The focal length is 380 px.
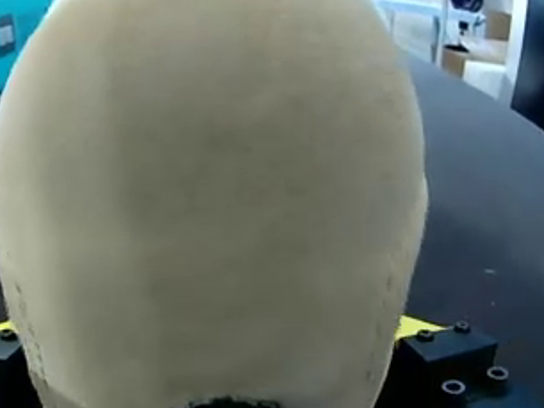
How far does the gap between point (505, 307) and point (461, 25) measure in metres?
2.837

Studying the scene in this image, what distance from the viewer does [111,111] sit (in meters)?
0.038

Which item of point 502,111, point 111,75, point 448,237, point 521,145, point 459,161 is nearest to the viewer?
point 111,75

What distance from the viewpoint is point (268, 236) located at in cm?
4.5

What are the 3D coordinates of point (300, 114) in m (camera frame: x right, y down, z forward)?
(0.003, -0.010, 0.042)

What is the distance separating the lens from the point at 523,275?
16.5cm

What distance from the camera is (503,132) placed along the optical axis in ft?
1.077

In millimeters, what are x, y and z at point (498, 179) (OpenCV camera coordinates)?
(172, -14, 248)

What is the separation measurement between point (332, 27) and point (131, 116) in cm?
2.6

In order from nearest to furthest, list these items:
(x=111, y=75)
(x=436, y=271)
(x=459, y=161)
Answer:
1. (x=111, y=75)
2. (x=436, y=271)
3. (x=459, y=161)

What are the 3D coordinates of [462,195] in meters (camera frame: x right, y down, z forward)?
(0.127, -0.003, 0.227)

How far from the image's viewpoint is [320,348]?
0.050 meters

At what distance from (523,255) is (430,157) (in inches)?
4.46

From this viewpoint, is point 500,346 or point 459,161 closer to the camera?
point 500,346

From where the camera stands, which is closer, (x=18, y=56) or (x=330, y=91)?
(x=330, y=91)

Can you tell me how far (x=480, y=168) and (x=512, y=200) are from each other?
1.75 inches

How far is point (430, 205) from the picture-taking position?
216 mm

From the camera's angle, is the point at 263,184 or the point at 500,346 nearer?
the point at 263,184

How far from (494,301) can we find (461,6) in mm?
3474

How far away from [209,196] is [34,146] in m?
0.022

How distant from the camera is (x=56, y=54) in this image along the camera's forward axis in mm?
36

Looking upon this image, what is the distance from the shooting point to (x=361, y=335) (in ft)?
0.172

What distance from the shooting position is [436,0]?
3393 mm
